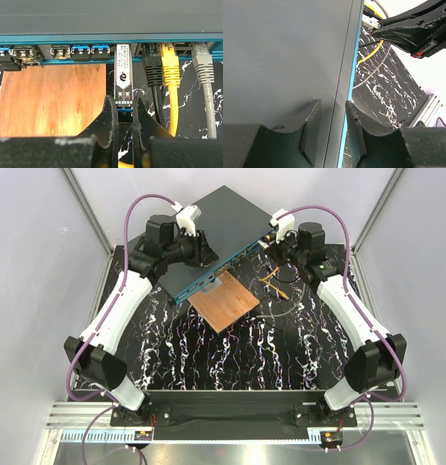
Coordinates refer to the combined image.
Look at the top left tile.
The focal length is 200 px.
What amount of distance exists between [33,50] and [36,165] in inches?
5.02

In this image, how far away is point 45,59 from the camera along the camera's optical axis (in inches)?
6.83

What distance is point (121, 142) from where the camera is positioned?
0.430 m

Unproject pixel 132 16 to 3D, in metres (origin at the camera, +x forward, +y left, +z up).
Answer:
(0.147, -0.016, 0.051)

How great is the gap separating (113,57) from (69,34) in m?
0.040

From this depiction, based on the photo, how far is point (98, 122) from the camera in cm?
9.8

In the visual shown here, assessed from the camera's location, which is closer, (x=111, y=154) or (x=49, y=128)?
(x=111, y=154)

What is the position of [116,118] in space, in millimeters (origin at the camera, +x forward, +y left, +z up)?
(105, -3, -18)

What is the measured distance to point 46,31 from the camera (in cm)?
14.1

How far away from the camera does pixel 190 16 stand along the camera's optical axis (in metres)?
0.149

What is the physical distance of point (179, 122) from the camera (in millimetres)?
451

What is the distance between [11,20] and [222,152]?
0.498ft

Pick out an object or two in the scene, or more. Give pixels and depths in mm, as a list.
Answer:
- slim silver metal plug (124,76): 143 mm
- square switch port (137,49): 162 mm

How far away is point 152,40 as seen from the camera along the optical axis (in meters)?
0.144

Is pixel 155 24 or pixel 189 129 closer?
pixel 155 24

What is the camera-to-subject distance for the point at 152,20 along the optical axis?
14.7cm

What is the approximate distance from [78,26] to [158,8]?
0.063 m
